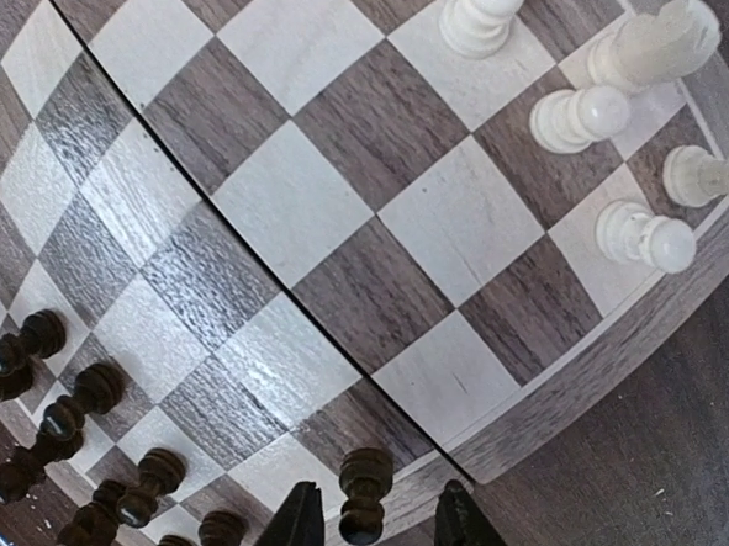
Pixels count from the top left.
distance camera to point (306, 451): 114 mm
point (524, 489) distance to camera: 145 mm
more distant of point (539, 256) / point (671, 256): point (539, 256)
